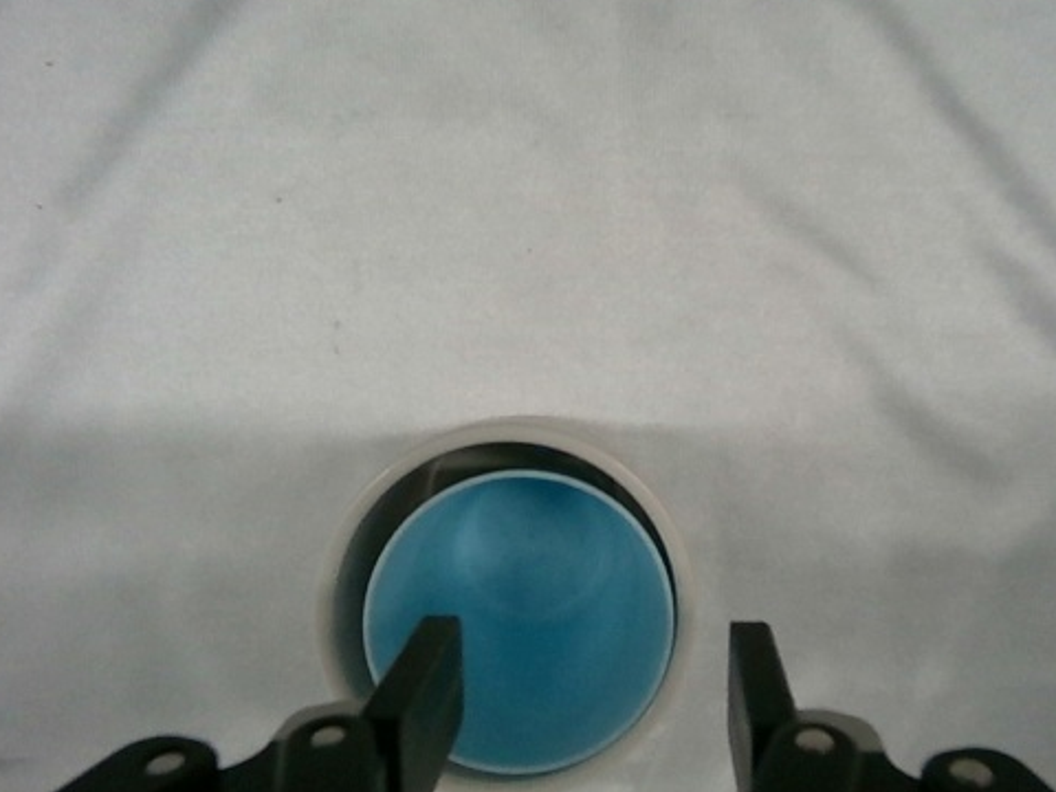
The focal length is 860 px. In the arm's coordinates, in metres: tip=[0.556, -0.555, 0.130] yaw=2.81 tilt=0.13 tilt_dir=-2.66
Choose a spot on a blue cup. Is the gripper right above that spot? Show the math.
Blue cup: at (518, 628)
Where the gripper would land: (587, 581)
Gap right in the image ≈ -0.019 m
Gap up in the image ≈ -0.011 m
Image right, in the arm's axes = (cos(yaw), sin(yaw)) = (cos(2.81), sin(2.81)) = (-0.946, 0.326)
Image up, in the arm's axes = (-sin(yaw), cos(yaw)) = (-0.326, -0.946)
Move = gap right × image right + gap up × image up = -0.019 × (-0.946, 0.326) + (-0.011) × (-0.326, -0.946) = (0.022, 0.004) m
Goal = tip + move = (0.556, -0.555) + (0.022, 0.004) = (0.578, -0.551) m
Distance to move = √(0.022² + 0.004²) = 0.022 m
Lined up (within 0.02 m)? 0.022 ≥ 0.02, so no
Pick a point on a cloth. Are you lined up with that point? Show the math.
Cloth: at (817, 157)
Where the gripper would land: (587, 581)
Gap right in the image ≈ 0.084 m
Gap up in the image ≈ 0.135 m
Image right, in the arm's axes = (cos(yaw), sin(yaw)) = (cos(2.81), sin(2.81)) = (-0.946, 0.326)
Image up, in the arm's axes = (-sin(yaw), cos(yaw)) = (-0.326, -0.946)
Move = gap right × image right + gap up × image up = 0.084 × (-0.946, 0.326) + 0.135 × (-0.326, -0.946) = (-0.123, -0.100) m
Goal = tip + move = (0.556, -0.555) + (-0.123, -0.100) = (0.433, -0.655) m
Distance to move = √((-0.123)² + (-0.100)²) = 0.159 m
Lined up (within 0.02 m)? 0.159 ≥ 0.02, so no
